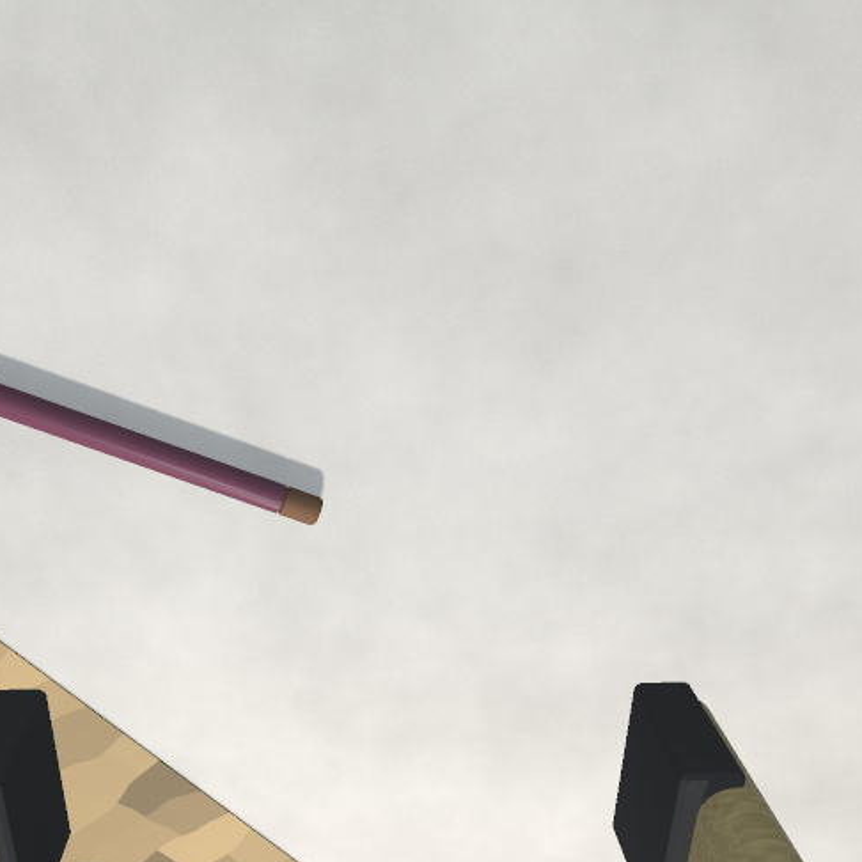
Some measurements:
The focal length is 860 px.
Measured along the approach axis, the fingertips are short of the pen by 167 millimeters.
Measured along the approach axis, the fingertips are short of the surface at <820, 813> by 176 millimeters.
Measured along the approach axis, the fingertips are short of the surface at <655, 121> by 174 millimeters.
